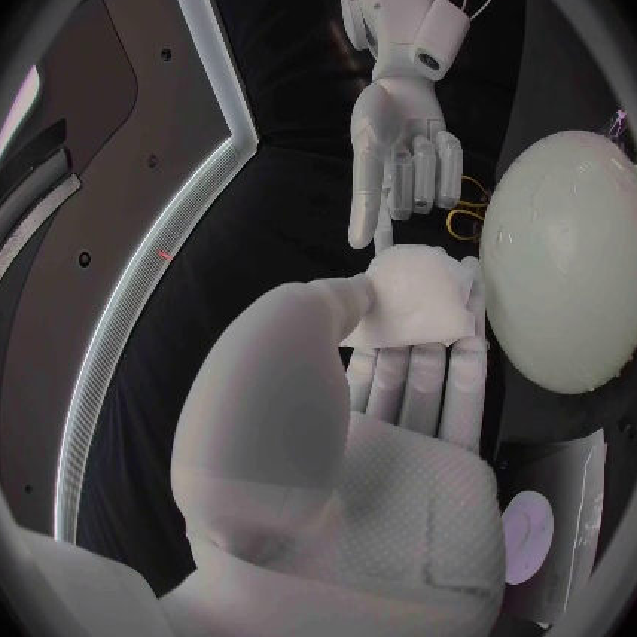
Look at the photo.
(1) Give the depth of the spot at (305, 173) relative to the camera. Answer in millimetres.
Solution: approximately 1105mm
(2) If I'm looking through this camera, how far away is the spot at (235, 127) in millimetres?
Solution: approximately 1185mm
(3) Length of the straight line joining the spot at (328, 191) and the spot at (259, 228) in millimetres?
Solution: approximately 404mm
(4) Give me the range from the camera to the spot at (244, 165). Answer in millimetres.
Solution: approximately 1373mm
(5) the depth at the spot at (328, 191) in millimetres?
Solution: approximately 993mm
